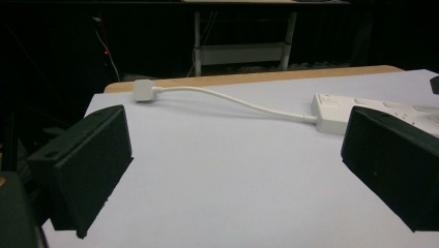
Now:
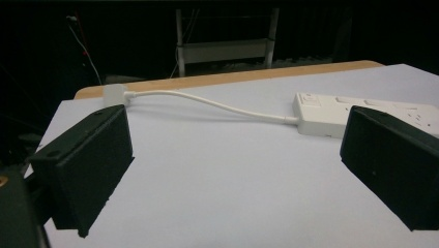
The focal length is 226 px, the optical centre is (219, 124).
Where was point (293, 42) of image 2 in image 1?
[309, 47]
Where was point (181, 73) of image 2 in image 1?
[197, 74]
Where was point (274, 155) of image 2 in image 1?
[294, 150]
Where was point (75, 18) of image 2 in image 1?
[98, 19]
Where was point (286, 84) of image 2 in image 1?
[304, 85]
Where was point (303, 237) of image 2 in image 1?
[322, 223]
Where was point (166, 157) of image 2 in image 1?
[192, 147]
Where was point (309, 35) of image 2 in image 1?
[326, 40]
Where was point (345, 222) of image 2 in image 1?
[362, 213]
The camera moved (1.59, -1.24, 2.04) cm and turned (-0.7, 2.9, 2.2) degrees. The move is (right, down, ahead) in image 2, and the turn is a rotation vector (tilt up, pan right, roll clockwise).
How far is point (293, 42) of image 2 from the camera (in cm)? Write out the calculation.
Match in image 1: (309, 47)
Lens distortion: small
Corrected for the turn = (309, 47) rotated by (0.7, -2.9, -2.2) degrees = (293, 42)
Parallax in x = 293 - 293 = 0 px, too small to triangulate
Depth by eye: about 248.6 cm
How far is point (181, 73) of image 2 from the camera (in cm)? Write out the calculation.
Match in image 1: (197, 74)
Lens distortion: small
Corrected for the turn = (197, 74) rotated by (0.7, -2.9, -2.2) degrees = (183, 72)
Parallax in x = 183 - 181 = 2 px, too small to triangulate
Depth by eye: about 178.9 cm
